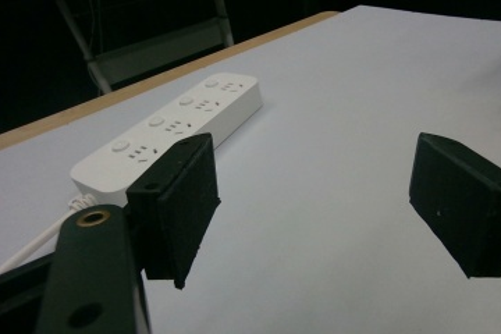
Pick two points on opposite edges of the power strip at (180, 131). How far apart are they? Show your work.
True size ≈ 19.4 cm
Edge pixels: (89, 192), (257, 82)
Size in pixels = √((257 - 89)² + (192 - 82)²) = 201 px
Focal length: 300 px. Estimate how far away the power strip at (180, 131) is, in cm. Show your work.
Distance from the camera = focal length × true size / size in pixels = 300 × 19.4 / 201 = 29.0 cm
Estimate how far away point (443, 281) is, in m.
0.18
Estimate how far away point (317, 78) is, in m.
0.41
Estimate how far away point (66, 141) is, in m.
0.34
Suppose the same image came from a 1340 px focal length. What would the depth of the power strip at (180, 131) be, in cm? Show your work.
Distance from the camera = focal length × true size / size in pixels = 1340 × 19.4 / 201 = 129.3 cm
